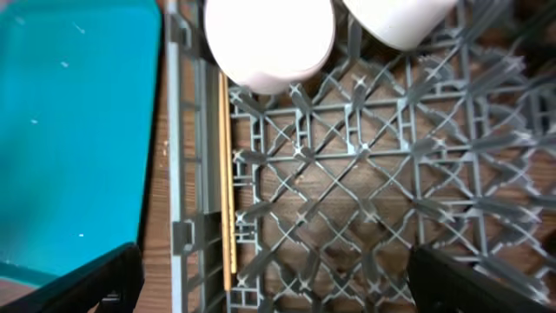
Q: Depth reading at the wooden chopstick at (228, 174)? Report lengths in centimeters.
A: 31.4
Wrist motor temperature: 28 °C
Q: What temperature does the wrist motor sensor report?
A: The wrist motor temperature is 28 °C.
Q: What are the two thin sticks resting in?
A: They are in the grey plastic dish rack, along its side.
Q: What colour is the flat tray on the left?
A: Turquoise blue
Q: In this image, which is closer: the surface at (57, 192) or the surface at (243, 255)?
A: surface at (243, 255)
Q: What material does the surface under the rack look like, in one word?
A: Wood
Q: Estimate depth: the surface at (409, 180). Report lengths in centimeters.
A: 28.8
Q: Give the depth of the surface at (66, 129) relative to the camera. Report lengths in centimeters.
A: 40.4
